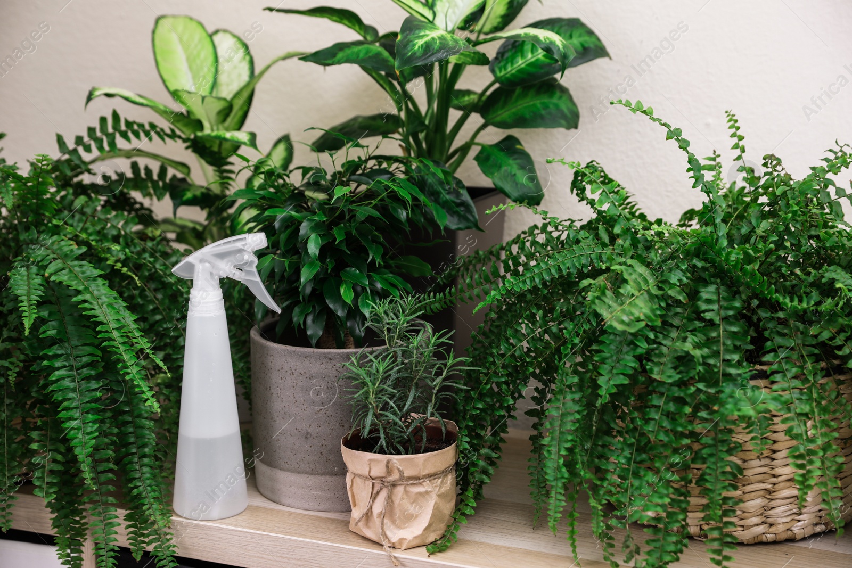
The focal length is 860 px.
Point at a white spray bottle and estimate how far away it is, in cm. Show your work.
Position in the image: (213, 383)
Edge pixels: (203, 519), (223, 240)
Span in the image = √((223 − 203)² + (519 − 240)²) = 280 px
Actual span ≈ 27.2 cm
Depth = focal length × actual span ÷ span in the image = 860 × 27.2 ÷ 280 = 83.5 cm
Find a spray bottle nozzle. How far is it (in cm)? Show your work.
Position in the image: (228, 265)
Edge pixels: (180, 261), (256, 268)
Span in the image = √((256 − 180)² + (268 − 261)²) = 76 px
Actual span ≈ 7.4 cm
Depth = focal length × actual span ÷ span in the image = 860 × 7.4 ÷ 76 = 83.7 cm
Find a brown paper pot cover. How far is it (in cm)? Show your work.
Position in the image: (404, 500)
Edge pixels: (352, 505), (454, 481)
Span in the image = √((454 − 352)² + (505 − 481)²) = 105 px
Actual span ≈ 9.5 cm
Depth = focal length × actual span ÷ span in the image = 860 × 9.5 ÷ 105 = 77.8 cm
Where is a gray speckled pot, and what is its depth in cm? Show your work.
Position in the image: (299, 424)
Edge pixels: (289, 346), (309, 509)
Span in the image = √((309 − 289)² + (509 − 346)²) = 164 px
Actual span ≈ 16.2 cm
Depth = focal length × actual span ÷ span in the image = 860 × 16.2 ÷ 164 = 85.0 cm
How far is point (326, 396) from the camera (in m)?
0.83
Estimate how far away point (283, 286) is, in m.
0.87
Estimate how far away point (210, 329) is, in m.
0.84
